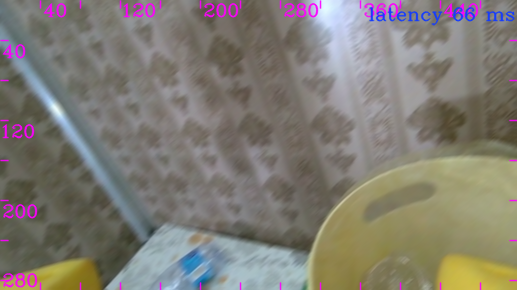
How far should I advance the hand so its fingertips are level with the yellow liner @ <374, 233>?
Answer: 9.7 inches
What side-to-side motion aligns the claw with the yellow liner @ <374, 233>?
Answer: Right: 5.2 inches
